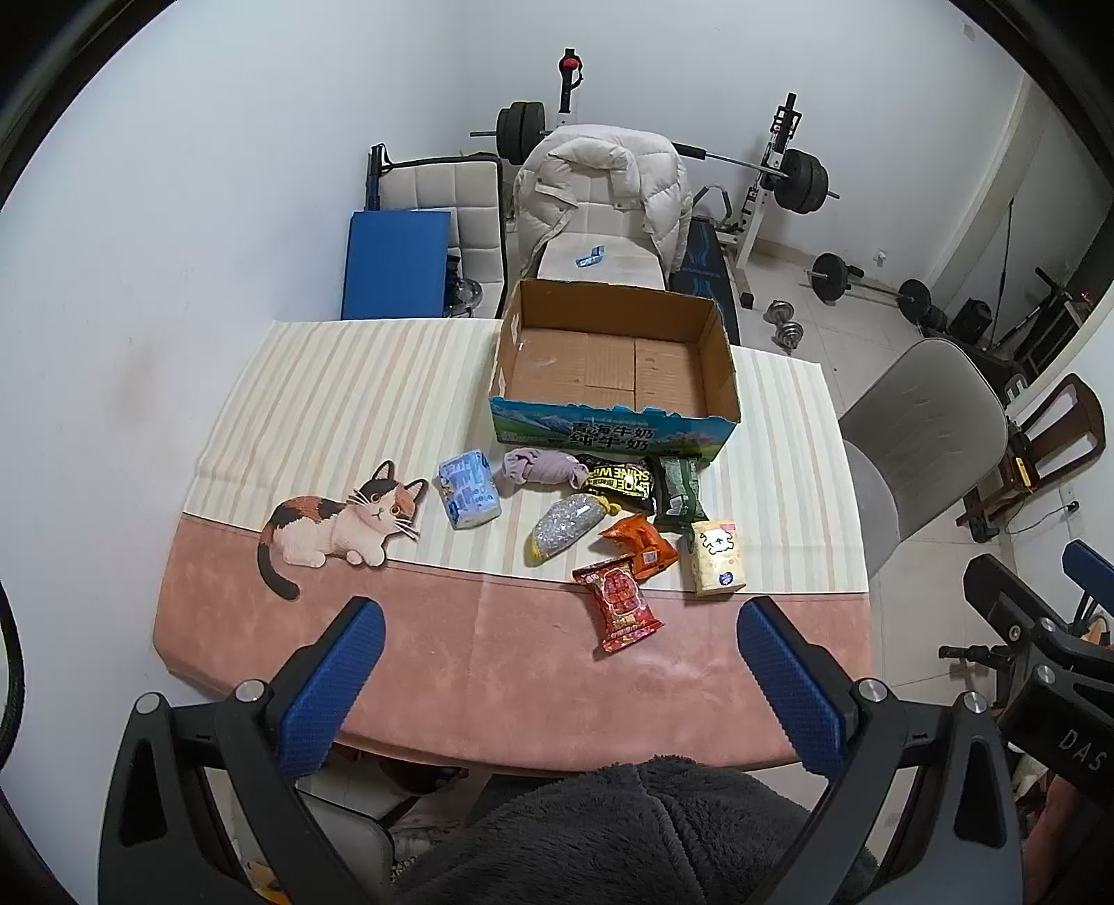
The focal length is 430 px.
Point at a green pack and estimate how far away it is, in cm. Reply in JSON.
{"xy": [678, 487], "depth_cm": 57.6}
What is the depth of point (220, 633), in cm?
45.8
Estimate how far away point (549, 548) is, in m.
0.547
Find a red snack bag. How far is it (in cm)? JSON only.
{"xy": [618, 603], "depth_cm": 50.5}
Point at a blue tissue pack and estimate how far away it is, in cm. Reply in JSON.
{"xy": [468, 489], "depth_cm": 56.5}
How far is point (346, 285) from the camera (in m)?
1.052
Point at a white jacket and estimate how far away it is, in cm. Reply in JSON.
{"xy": [659, 186], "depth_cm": 123.7}
